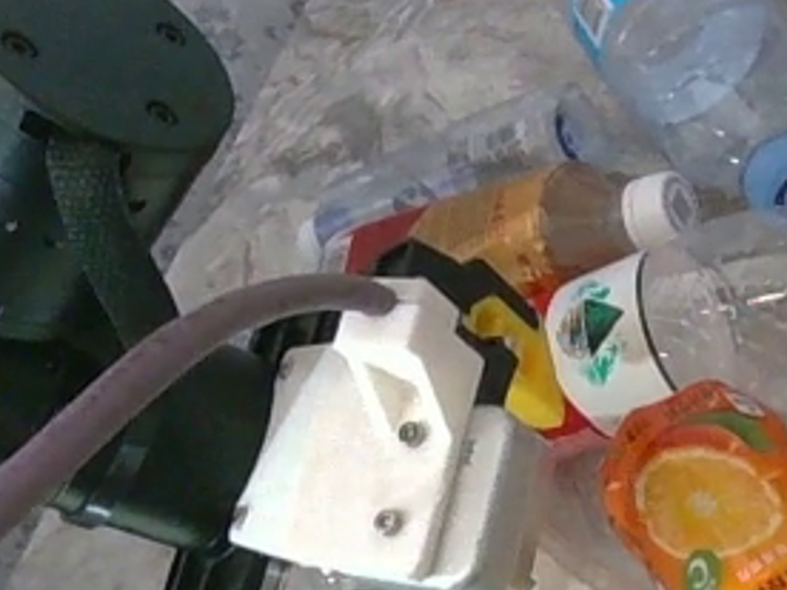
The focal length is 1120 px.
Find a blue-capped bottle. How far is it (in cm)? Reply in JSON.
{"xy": [694, 44], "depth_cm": 42.2}
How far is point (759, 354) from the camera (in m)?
0.374
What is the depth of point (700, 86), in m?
0.419
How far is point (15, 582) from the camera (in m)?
0.753
